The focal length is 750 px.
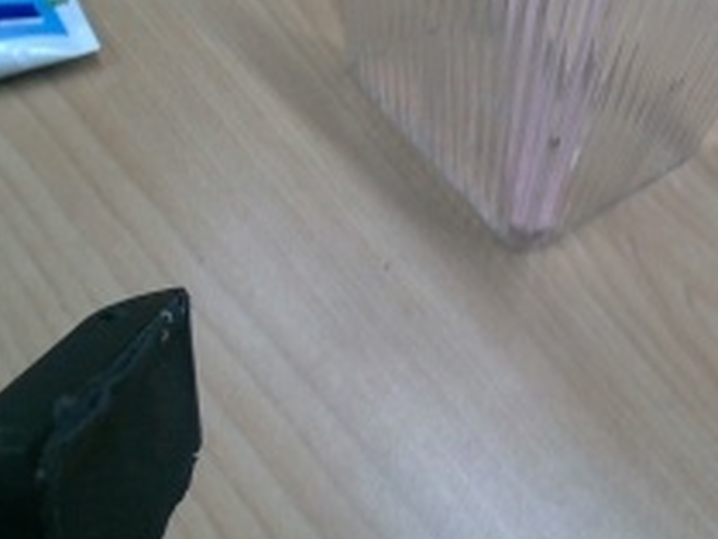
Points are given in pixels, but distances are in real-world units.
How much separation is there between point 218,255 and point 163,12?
11.1cm

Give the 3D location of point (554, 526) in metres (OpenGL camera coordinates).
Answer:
(0.048, -0.063, -0.177)

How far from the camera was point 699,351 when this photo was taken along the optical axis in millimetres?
199

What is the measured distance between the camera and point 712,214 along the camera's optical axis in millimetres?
223

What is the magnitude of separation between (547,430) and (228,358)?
3.43 inches

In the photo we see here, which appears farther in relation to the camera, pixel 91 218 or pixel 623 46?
pixel 91 218

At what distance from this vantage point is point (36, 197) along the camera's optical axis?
23.8 cm

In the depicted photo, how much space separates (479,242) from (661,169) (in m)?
0.063

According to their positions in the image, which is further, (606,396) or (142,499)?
(606,396)

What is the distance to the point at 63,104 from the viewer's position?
0.259 meters

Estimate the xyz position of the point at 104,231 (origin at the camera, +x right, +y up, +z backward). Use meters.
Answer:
(-0.075, 0.011, -0.230)

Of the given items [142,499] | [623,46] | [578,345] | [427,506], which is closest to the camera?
[142,499]

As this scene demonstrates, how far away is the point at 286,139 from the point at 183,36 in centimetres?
6.3

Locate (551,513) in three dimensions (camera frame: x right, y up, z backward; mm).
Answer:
(47, -60, -179)

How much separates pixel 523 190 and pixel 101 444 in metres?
0.147

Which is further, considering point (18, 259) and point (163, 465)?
point (18, 259)

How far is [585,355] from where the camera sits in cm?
20.0

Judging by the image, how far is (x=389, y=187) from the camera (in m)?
0.235

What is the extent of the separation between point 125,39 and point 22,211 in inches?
3.05

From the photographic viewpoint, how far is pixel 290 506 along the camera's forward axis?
0.183 meters

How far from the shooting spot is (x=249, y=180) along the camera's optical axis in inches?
9.37

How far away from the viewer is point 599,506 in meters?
0.179

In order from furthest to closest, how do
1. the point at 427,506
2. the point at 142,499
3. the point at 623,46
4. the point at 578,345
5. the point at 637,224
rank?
1. the point at 637,224
2. the point at 578,345
3. the point at 427,506
4. the point at 623,46
5. the point at 142,499
